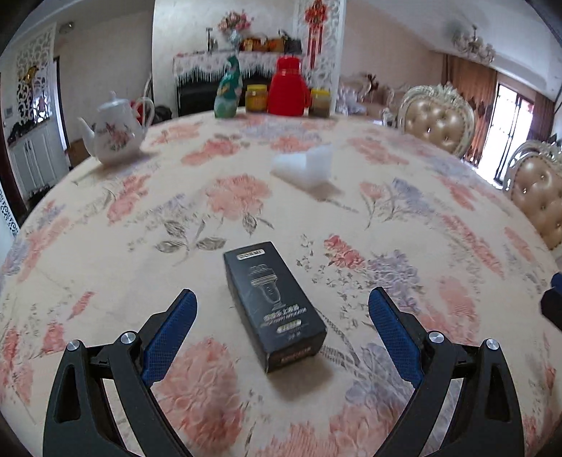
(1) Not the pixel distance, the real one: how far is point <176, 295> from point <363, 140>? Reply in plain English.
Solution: Around 60.9 centimeters, point to point.
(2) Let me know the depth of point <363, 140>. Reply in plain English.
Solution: I'd estimate 57.7 centimeters.
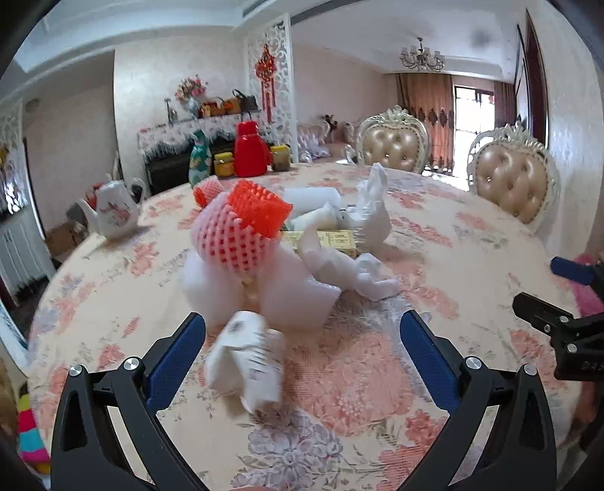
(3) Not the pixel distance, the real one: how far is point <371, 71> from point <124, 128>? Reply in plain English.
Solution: Around 499.2 centimeters, point to point.
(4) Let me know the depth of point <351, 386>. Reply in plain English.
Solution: I'd estimate 16.0 centimeters.
